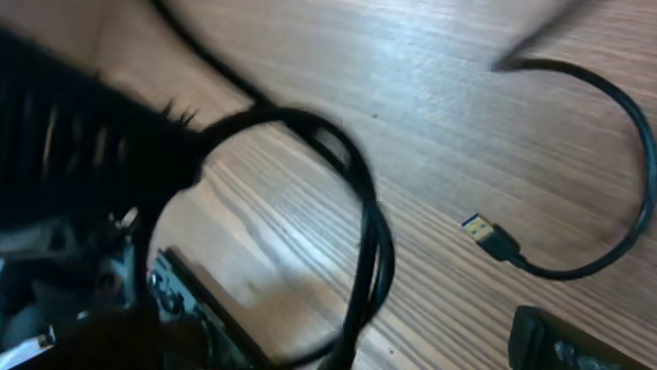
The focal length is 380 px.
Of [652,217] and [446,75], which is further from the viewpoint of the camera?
[446,75]

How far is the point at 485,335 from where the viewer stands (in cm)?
26.1

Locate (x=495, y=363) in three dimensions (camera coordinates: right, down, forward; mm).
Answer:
(117, 125, 256)

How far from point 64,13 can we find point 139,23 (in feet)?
0.539

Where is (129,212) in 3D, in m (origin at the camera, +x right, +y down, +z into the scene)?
(-0.048, 0.007, 0.092)

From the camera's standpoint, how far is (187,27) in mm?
513

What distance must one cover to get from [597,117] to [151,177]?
0.823 feet

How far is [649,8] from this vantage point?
0.211 meters

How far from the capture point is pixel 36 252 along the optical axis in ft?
6.487

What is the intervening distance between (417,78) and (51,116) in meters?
0.266

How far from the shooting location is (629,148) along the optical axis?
0.701 ft

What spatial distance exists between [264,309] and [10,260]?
7.012 ft

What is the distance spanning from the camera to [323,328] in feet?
1.151

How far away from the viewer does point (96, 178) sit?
0.275 feet

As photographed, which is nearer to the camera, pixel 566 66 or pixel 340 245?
pixel 566 66

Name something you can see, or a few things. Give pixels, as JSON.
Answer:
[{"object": "USB plug", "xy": [490, 239]}]

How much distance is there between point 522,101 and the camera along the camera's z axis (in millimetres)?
251

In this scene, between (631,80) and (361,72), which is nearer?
(631,80)
